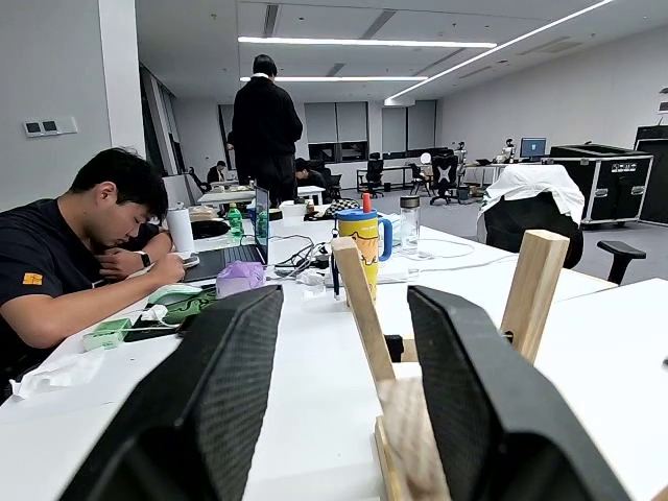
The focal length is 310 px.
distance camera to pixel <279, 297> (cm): 10
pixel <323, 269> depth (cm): 90
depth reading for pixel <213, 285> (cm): 86
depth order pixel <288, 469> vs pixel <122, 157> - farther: pixel <122, 157>
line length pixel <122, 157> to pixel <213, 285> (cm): 44
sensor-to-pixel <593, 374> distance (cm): 44
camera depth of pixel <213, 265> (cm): 102
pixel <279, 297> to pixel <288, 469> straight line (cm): 31
